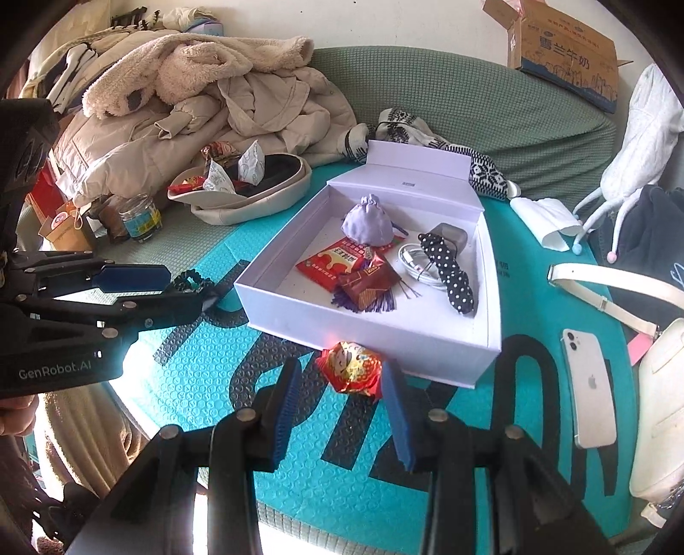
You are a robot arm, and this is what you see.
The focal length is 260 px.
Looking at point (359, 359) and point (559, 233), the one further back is point (559, 233).
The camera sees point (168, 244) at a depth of 38.3 cm.
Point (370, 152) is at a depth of 50.7 cm.
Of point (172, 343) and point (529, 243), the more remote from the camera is point (529, 243).
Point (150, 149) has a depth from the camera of 36.3 cm.
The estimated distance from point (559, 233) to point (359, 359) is 46.2 cm.
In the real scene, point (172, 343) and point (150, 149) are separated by 41.8 cm, point to point.
